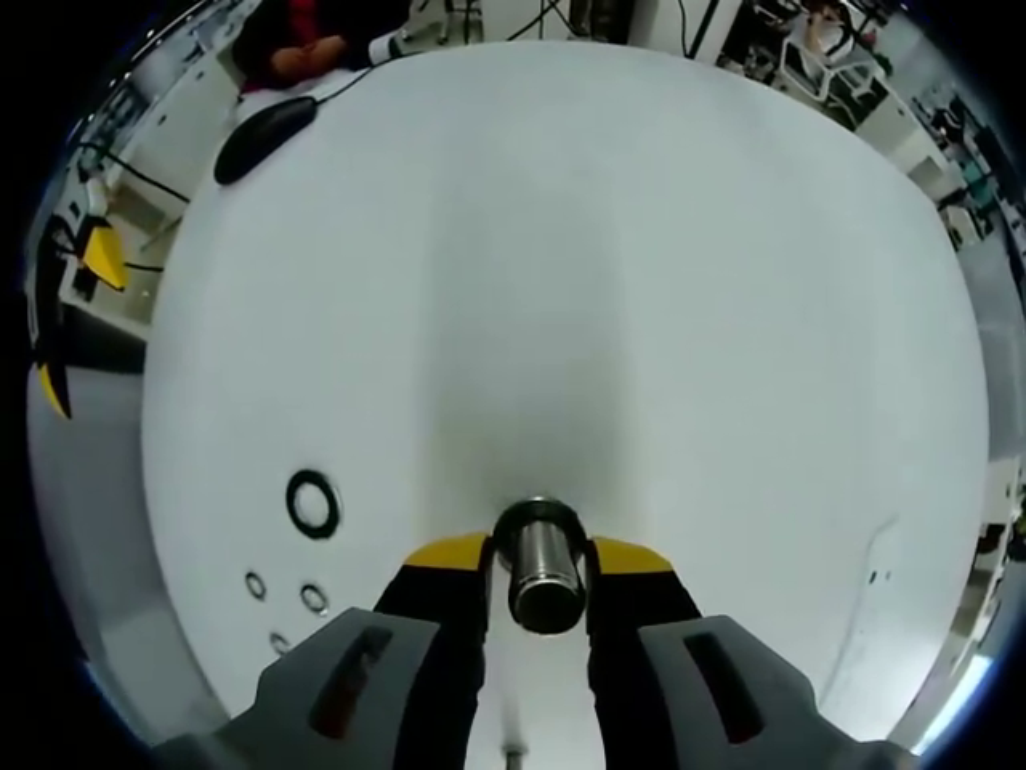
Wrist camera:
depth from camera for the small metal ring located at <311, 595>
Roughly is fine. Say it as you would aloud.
One hundred thirty millimetres.

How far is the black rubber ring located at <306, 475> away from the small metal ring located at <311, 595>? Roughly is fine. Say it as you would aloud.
Sixty-eight millimetres.

